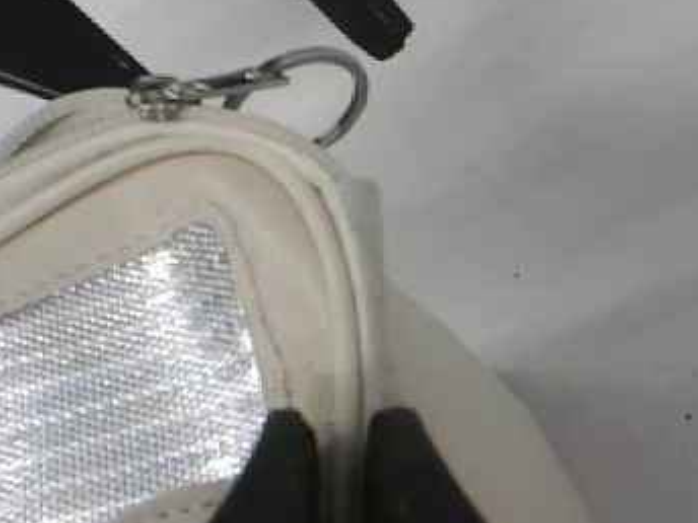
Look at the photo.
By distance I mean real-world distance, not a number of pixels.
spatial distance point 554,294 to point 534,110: 5.8 cm
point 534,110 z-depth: 27.7 cm
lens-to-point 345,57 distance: 31.1 cm
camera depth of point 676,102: 26.2 cm
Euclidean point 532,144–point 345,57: 7.2 cm
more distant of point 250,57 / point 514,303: point 250,57
